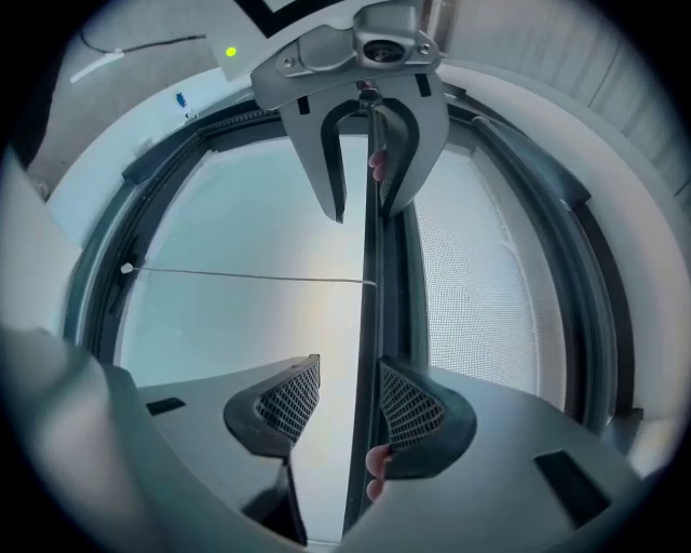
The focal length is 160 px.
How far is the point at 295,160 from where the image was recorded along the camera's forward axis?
28.5cm

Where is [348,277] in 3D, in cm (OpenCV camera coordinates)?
(0.0, -0.1, 19.3)

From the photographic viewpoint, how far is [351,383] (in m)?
0.151

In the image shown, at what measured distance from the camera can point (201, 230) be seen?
0.222 meters

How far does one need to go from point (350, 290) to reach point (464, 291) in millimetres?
151

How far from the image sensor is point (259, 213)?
23.1cm

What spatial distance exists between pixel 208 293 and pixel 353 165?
32.5 centimetres

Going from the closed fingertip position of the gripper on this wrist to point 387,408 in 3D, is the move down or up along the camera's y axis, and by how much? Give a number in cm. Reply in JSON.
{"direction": "down", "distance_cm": 2.3}

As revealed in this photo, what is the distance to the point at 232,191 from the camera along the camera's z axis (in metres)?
0.255

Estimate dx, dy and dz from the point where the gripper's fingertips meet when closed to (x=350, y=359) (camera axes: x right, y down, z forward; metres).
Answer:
(0.009, 0.033, 0.054)

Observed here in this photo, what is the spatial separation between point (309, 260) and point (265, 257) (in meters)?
0.062

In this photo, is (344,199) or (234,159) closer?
(344,199)

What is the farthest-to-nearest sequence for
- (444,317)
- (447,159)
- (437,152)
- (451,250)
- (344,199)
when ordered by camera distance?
(447,159) → (451,250) → (444,317) → (344,199) → (437,152)

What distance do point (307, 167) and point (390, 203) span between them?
6.9 centimetres

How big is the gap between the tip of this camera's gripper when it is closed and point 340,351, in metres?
0.062

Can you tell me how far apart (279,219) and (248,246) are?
6.0 centimetres

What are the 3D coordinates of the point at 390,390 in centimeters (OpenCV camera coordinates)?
(2.3, 6.3, 7.8)

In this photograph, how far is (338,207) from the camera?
125 millimetres

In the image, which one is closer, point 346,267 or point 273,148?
point 346,267

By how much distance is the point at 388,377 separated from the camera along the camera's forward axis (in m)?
0.082

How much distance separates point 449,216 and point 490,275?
11.4cm

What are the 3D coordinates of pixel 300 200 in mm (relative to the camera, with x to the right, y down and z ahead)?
(-76, -124, 240)

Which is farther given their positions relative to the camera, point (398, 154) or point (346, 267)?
point (346, 267)

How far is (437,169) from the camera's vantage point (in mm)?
284

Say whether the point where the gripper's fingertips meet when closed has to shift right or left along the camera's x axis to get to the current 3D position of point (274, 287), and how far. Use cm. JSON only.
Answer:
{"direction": "left", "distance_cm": 8.3}

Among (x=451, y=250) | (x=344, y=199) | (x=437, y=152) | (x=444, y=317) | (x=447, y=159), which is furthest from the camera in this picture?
(x=447, y=159)

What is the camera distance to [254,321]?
17.4cm
